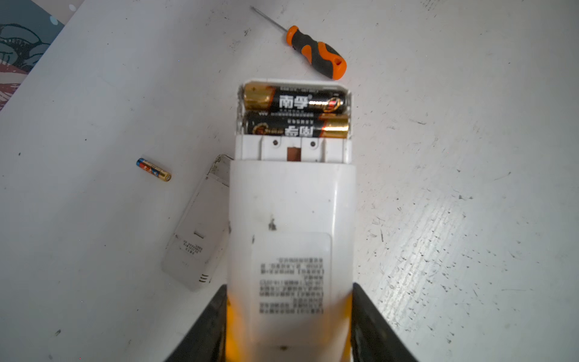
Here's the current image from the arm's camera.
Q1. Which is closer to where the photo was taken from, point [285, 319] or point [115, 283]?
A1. Point [285, 319].

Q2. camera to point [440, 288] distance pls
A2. 19.5 cm.

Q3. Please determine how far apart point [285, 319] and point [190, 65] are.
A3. 28.5 cm.

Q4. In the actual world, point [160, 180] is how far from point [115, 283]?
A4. 11.7 cm.

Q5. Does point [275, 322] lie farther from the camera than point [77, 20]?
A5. No.

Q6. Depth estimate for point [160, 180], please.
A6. 24.0 cm.

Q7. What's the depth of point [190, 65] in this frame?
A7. 25.9 cm.

